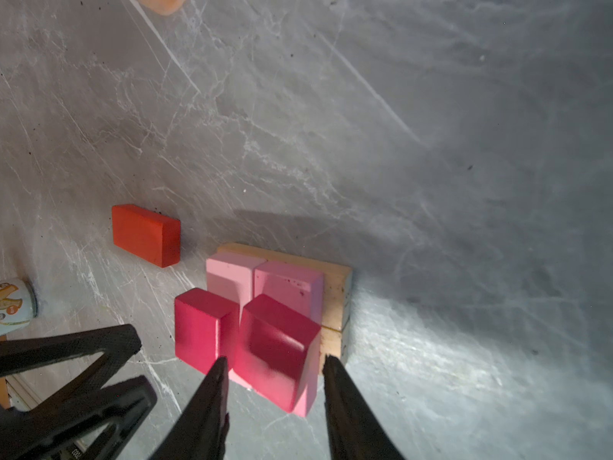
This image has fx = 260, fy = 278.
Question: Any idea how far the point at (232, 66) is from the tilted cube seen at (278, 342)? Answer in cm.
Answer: About 13.4 cm

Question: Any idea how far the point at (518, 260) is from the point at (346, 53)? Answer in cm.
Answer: About 10.2 cm

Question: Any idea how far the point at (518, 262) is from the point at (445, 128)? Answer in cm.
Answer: About 5.3 cm

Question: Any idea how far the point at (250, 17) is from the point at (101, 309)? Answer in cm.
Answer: About 27.6 cm

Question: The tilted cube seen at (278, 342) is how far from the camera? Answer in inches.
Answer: About 3.9 in

